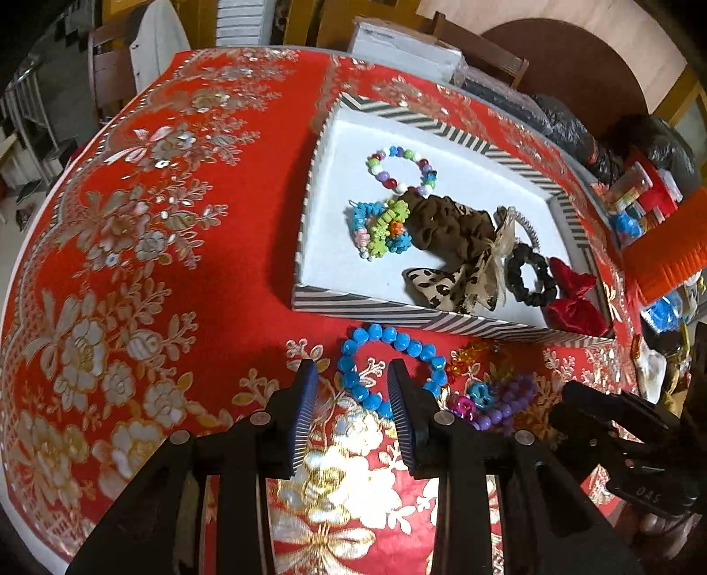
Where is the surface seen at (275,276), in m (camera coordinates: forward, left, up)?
(0.165, 0.049, 0.013)

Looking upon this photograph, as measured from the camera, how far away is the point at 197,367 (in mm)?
131

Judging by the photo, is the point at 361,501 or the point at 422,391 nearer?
the point at 422,391

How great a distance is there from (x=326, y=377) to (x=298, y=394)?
0.058m

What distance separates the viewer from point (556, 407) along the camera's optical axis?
0.421 feet

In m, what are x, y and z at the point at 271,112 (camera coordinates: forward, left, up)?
(0.238, 0.090, 0.202)

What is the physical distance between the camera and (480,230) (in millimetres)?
190

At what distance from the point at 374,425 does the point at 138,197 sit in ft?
0.808

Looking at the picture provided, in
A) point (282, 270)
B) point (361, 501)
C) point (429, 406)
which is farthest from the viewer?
point (282, 270)

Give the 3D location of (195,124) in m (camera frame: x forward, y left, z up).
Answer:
(0.208, 0.167, 0.183)

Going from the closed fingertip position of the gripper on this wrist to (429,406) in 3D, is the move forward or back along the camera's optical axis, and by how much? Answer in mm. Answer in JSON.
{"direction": "back", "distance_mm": 47}

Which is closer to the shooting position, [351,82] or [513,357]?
[513,357]

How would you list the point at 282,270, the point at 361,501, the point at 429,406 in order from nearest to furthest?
the point at 429,406, the point at 361,501, the point at 282,270

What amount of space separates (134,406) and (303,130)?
272 mm

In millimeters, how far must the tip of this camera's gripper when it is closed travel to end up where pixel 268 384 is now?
49

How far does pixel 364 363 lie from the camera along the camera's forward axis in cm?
15.7

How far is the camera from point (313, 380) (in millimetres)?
108

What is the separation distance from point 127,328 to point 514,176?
421 mm

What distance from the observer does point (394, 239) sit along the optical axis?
0.185 meters

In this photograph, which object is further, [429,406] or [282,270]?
[282,270]

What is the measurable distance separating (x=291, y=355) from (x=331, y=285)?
1.95 inches

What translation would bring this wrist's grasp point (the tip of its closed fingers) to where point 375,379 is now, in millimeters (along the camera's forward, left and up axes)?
(25, -13, -13)

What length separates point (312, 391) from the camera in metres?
0.105

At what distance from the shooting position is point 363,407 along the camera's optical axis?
0.479 feet

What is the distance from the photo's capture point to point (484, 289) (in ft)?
0.523

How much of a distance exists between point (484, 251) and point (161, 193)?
25.4 centimetres

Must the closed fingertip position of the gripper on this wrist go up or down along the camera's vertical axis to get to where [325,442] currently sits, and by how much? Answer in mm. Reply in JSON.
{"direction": "down", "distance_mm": 44}
